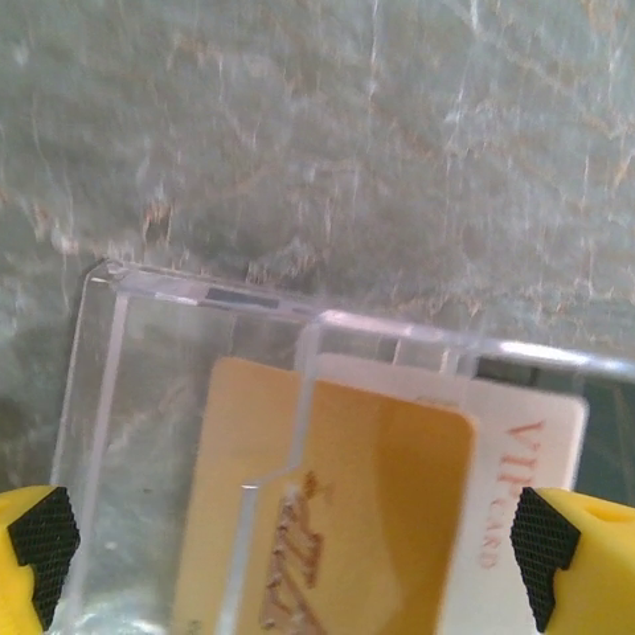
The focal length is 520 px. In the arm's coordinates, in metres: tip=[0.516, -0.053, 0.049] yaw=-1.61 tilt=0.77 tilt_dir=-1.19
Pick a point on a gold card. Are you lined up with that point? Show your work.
Gold card: at (319, 529)
Spot straight below the gripper: (211, 463)
Gap right in the picture ≈ 0.013 m
Gap up in the picture ≈ -0.013 m
Picture right, in the arm's axes = (cos(yaw), sin(yaw)) = (cos(-1.61), sin(-1.61)) = (-0.039, -0.999)
Picture up, in the arm's axes = (-sin(yaw), cos(yaw)) = (0.999, -0.039)
Move = gap right · picture right + gap up · picture up = 0.013 · (-0.039, -0.999) + (-0.013) · (0.999, -0.039) = (-0.013, -0.012) m
New position = tip + move = (0.516, -0.053) + (-0.013, -0.012) = (0.503, -0.065) m
Distance to move = √((-0.013)² + (-0.012)²) = 0.018 m
Lined up (within 0.02 m)? 0.018 < 0.02, so yes
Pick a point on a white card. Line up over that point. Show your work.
White card: at (517, 476)
Spot straight below the gripper: (211, 463)
Gap right in the picture ≈ 0.044 m
Gap up in the picture ≈ -0.002 m
Picture right, in the arm's axes = (cos(yaw), sin(yaw)) = (cos(-1.61), sin(-1.61)) = (-0.039, -0.999)
Picture up, in the arm's axes = (-sin(yaw), cos(yaw)) = (0.999, -0.039)
Move = gap right · picture right + gap up · picture up = 0.044 · (-0.039, -0.999) + (-0.002) · (0.999, -0.039) = (-0.004, -0.044) m
New position = tip + move = (0.516, -0.053) + (-0.004, -0.044) = (0.512, -0.097) m
Distance to move = √((-0.004)² + (-0.044)²) = 0.044 m
Lined up before moving (within 0.02 m)? 0.044 ≥ 0.02, so no
